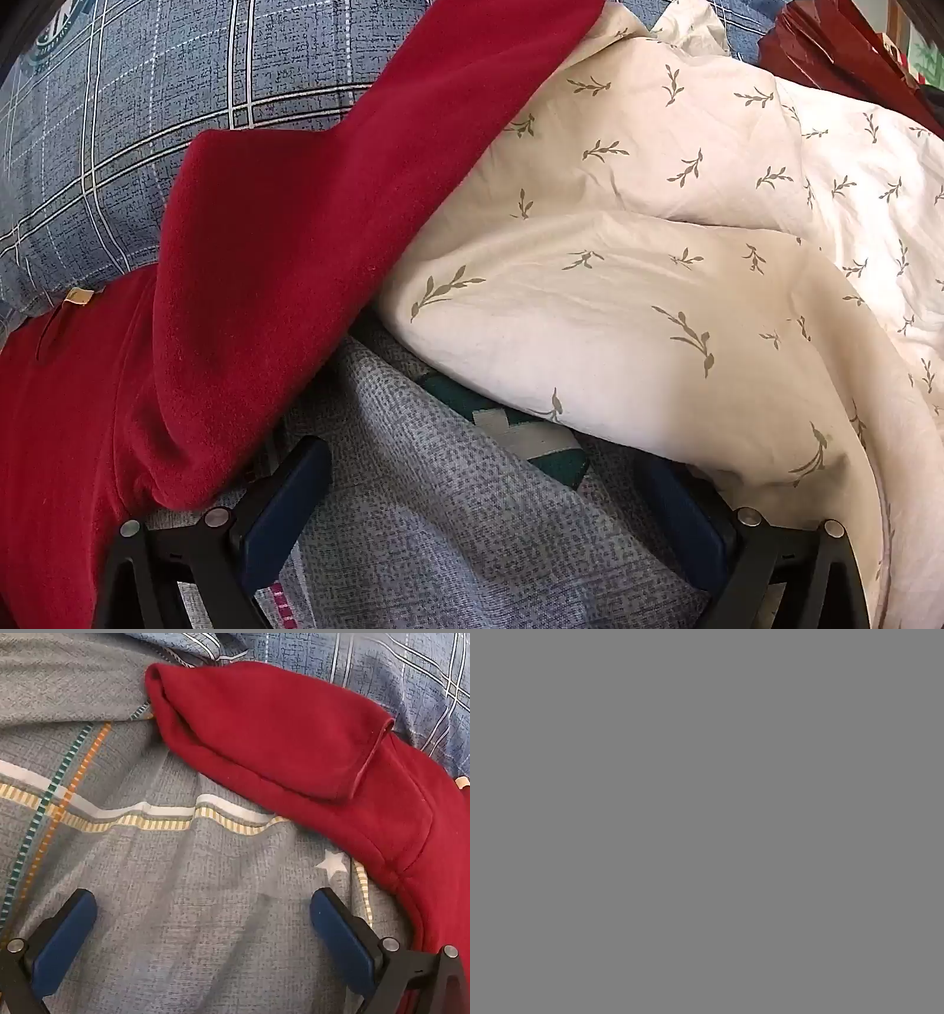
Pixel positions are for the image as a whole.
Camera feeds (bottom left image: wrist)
> Is the grey bedsheet @ <10, 836> in front of pixel <73, 711>, as seen from the camera? Format: JSON
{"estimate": true}
> Work out how far the grey bedsheet @ <10, 836> is from pixel <322, 937>. (Unit: meters) Format: JSON
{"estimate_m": 0.140}
> Are the camera and pixel <381, 922> separated by more than 0.19 m? Format: JSON
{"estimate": false}
> distance camera pixel <41, 819>
(Unit: meters) Format: JSON
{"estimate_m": 0.091}
> So how far away from us is pixel <326, 634> in this picture? (Unit: meters) Format: JSON
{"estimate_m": 0.188}
